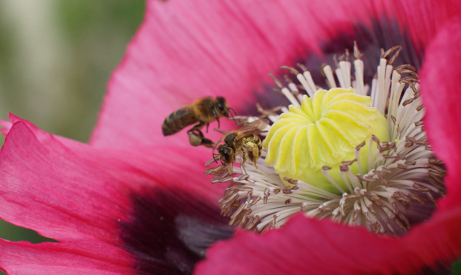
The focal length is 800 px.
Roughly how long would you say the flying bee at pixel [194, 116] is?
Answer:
1.3 cm.
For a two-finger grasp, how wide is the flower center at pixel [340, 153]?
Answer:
3.7 cm.
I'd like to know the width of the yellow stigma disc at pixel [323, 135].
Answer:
2.1 cm.
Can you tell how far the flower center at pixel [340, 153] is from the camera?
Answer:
13.3 cm.
